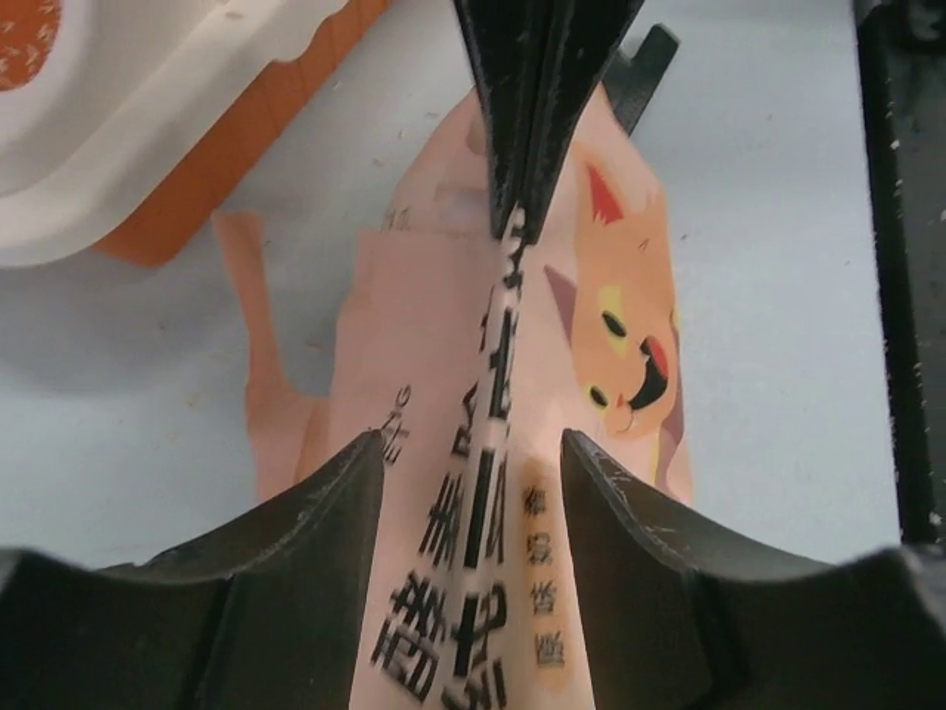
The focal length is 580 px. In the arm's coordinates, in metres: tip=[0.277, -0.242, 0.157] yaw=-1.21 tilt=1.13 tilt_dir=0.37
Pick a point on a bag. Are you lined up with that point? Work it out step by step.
Bag: at (444, 339)
Going straight down, the gripper lands at: (470, 428)
Error right in the image ≈ -0.008 m
Error up in the image ≈ 0.029 m
Image right, in the arm's axes = (cos(yaw), sin(yaw)) = (cos(-1.21), sin(-1.21)) = (0.353, -0.936)
Image up, in the arm's axes = (-sin(yaw), cos(yaw)) = (0.936, 0.353)
Move = error right × image right + error up × image up = -0.008 × (0.353, -0.936) + 0.029 × (0.936, 0.353) = (0.024, 0.018) m
Goal = tip + move = (0.277, -0.242) + (0.024, 0.018) = (0.301, -0.224) m
Distance to move = √(0.024² + 0.018²) = 0.030 m
Lined up (within 0.02 m)? 0.030 ≥ 0.02, so no
